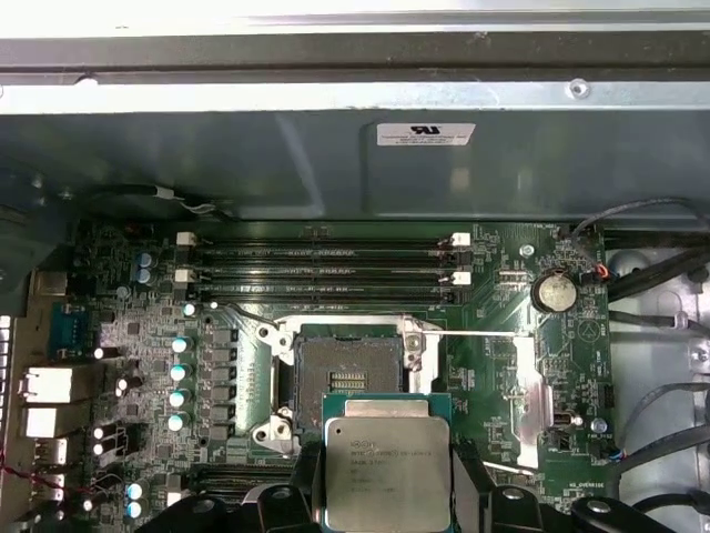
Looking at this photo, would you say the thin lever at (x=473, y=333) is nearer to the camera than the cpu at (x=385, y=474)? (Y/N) N
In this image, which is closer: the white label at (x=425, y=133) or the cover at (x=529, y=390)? the white label
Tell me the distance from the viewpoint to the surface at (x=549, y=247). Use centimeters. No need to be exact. roughly 24 centimeters
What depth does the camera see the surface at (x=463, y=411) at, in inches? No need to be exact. roughly 9 inches
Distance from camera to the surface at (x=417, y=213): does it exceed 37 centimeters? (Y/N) N
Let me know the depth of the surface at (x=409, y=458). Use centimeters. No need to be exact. roughly 15 centimeters
